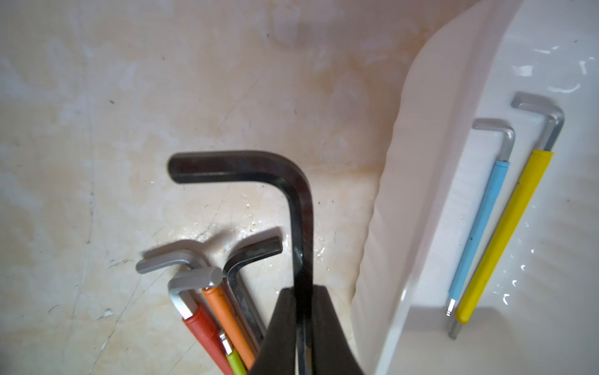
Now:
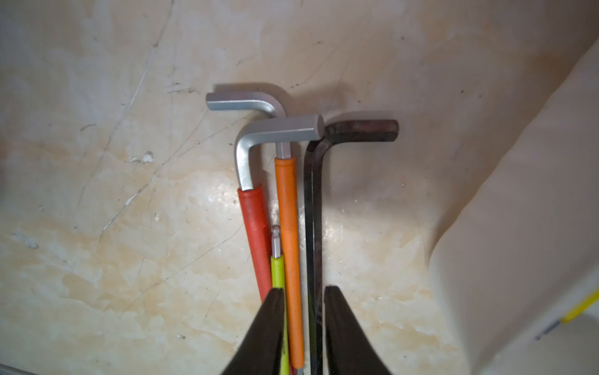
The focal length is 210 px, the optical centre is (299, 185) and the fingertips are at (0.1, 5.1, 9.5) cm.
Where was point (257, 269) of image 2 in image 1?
[219, 364]
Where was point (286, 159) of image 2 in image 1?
[211, 287]
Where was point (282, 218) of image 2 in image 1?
[224, 325]
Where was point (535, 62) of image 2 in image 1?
[359, 172]
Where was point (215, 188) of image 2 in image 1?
[167, 316]
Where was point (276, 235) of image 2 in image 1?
[223, 338]
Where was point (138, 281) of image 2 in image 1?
out of view
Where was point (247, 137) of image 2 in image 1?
[173, 290]
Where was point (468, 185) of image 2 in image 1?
[353, 254]
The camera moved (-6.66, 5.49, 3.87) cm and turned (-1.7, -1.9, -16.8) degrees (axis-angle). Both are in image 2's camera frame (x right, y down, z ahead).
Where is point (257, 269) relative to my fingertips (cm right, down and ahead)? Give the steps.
Match in image 1: (219, 364)
Lens distortion: small
Without the rotation = (219, 364) rotated by (1.7, 1.9, 16.8) degrees = (183, 323)
Disparity in x = 183 - 257 = -74 px
Pixels from centre = 183 - 299 = -116 px
Depth = (focal length × move right - pixels from centre × move ahead) / disparity = (210 × (-6.66) - (-116) × 3.87) / (-74) = (-1398.6 - (-448.92)) / (-74) = -949.68 / (-74) = 12.8 cm
Right of the camera ≈ -2.6 cm
Down from the camera ≈ 4.8 cm
From the fingertips = (right, down, depth) - fingertips = (-2.6, 4.8, 12.8) - (0.1, 5.1, 9.5) = (-2.7, -0.3, 3.3) cm
Between the fingers? no
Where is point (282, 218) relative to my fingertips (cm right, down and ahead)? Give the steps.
Match in image 1: (224, 325)
Lens distortion: small
Without the rotation = (224, 325) rotated by (1.7, 1.9, 16.8) degrees = (198, 289)
Disparity in x = 198 - 282 = -84 px
Pixels from centre = 198 - 299 = -101 px
Depth = (focal length × move right - pixels from centre × move ahead) / disparity = (210 × (-6.66) - (-101) × 3.87) / (-84) = (-1398.6 - (-390.87)) / (-84) = -1007.73 / (-84) = 12.0 cm
Right of the camera = (x - centre x) × depth / focal length = (282 - 299) × 12.0 / 210 = -1.0 cm
Down from the camera = (y - centre y) × depth / focal length = (218 - 185) × 12.0 / 210 = 1.9 cm
From the fingertips = (right, down, depth) - fingertips = (-1.0, 1.9, 12.0) - (0.1, 5.1, 9.5) = (-1.1, -3.2, 2.5) cm
Between the fingers? no
